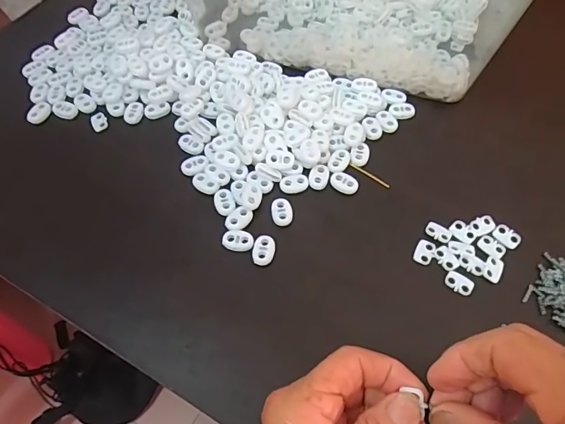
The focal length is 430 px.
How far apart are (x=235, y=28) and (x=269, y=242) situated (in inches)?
9.52

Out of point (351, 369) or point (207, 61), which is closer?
point (351, 369)

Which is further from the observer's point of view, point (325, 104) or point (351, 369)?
point (325, 104)

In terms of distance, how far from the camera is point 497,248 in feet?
1.04

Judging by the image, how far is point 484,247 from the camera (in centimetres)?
31.6

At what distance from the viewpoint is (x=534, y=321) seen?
0.29 m

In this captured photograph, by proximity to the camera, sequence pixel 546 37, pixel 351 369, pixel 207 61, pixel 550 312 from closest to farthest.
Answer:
1. pixel 351 369
2. pixel 550 312
3. pixel 207 61
4. pixel 546 37

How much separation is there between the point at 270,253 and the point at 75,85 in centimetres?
24.5

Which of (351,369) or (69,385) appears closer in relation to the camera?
(351,369)

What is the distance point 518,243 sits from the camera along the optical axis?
31.7cm

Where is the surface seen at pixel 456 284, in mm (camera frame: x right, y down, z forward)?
(121, 51, 303)

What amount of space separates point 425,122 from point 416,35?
0.11m

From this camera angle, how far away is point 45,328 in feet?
3.26

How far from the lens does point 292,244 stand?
318mm

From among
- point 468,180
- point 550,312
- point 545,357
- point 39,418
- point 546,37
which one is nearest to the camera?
point 545,357

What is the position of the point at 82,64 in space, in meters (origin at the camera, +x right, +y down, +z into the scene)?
(-0.186, -0.137, 0.404)

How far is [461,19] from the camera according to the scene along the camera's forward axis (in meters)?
0.43

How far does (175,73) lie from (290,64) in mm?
107

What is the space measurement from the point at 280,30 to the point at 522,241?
0.29m

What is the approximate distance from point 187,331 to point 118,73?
0.24 metres

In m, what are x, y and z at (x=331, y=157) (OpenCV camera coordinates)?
(0.040, -0.044, 0.352)

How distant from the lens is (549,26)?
17.86 inches

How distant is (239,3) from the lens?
45.5cm
